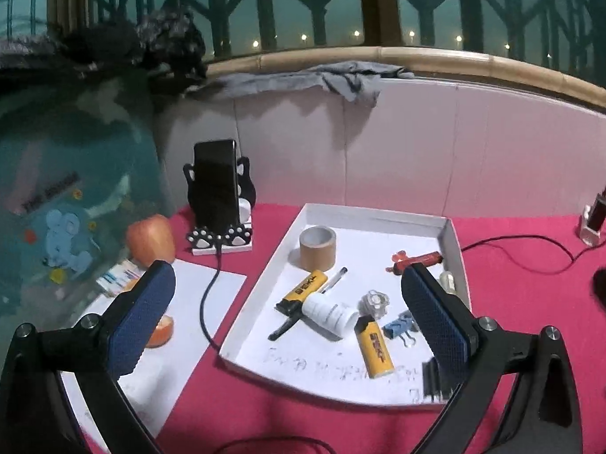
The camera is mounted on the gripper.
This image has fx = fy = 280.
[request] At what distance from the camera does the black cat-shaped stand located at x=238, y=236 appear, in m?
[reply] 0.421 m
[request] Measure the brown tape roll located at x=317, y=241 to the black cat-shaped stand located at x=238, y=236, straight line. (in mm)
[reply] 124 mm
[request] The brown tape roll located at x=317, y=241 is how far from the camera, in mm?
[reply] 387 mm
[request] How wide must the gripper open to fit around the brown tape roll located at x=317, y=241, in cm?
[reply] 4.8 cm
